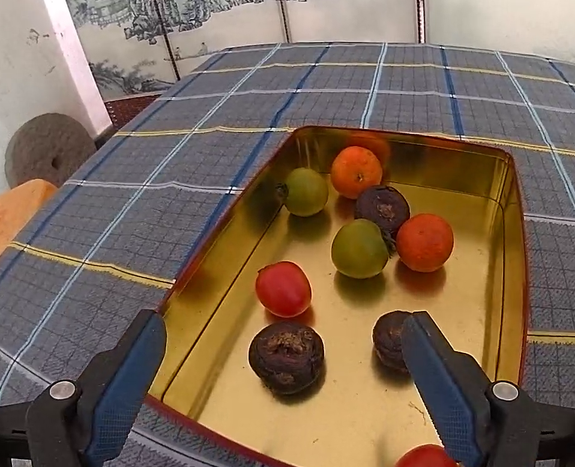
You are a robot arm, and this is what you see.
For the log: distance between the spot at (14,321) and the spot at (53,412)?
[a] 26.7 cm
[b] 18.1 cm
a
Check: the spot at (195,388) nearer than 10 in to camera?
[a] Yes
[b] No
a
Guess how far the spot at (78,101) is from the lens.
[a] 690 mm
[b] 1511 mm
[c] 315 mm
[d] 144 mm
b
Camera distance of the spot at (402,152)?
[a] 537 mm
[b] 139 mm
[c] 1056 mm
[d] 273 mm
d
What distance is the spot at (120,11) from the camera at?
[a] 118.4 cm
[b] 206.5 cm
a
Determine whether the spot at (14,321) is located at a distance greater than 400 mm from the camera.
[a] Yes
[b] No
b
